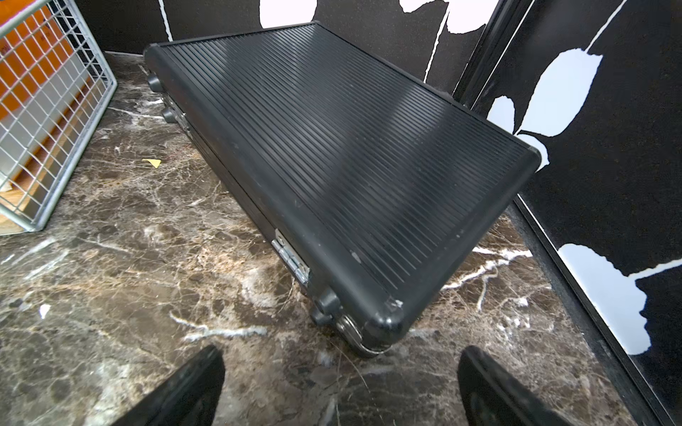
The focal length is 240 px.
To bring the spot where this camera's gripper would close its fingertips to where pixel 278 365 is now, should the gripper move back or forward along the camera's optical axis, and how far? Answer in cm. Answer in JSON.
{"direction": "forward", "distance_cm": 4.5}

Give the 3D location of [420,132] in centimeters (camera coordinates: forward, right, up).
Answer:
(18.5, 6.4, 6.3)

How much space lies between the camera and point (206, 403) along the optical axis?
83 millimetres

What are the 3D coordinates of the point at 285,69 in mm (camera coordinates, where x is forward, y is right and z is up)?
(216, -47, 127)

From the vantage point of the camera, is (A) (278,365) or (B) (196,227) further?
(B) (196,227)

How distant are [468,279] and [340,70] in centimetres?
20.7

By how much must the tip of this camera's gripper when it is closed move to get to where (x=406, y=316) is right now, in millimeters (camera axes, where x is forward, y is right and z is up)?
(9, 30, 11)

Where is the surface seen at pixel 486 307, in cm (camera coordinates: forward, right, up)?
(17.7, 11.1, -6.1)

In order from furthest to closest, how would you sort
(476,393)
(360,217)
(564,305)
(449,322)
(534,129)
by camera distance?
(534,129) → (564,305) → (449,322) → (360,217) → (476,393)

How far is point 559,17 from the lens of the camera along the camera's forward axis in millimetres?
284

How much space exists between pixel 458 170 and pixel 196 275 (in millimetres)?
193

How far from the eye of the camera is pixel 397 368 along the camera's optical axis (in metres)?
0.15

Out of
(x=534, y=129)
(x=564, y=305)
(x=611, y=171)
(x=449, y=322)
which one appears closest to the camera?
(x=449, y=322)

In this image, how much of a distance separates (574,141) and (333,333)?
0.33 metres

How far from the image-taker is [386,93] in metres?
0.21

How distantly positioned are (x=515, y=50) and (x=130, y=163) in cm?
48.8

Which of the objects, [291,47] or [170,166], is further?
[291,47]

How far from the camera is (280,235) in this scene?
139 millimetres

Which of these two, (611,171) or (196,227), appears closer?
(196,227)

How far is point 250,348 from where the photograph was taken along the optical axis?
143 mm

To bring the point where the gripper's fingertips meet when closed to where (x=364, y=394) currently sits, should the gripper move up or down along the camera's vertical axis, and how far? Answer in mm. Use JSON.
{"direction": "down", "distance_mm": 43}

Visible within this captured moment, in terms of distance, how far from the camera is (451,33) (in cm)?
35.6

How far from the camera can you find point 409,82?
232mm

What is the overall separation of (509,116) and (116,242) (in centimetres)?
46.9

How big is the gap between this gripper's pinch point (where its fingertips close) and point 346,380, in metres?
0.06

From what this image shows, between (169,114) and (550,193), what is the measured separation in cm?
42.4

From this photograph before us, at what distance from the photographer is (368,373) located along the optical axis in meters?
0.14
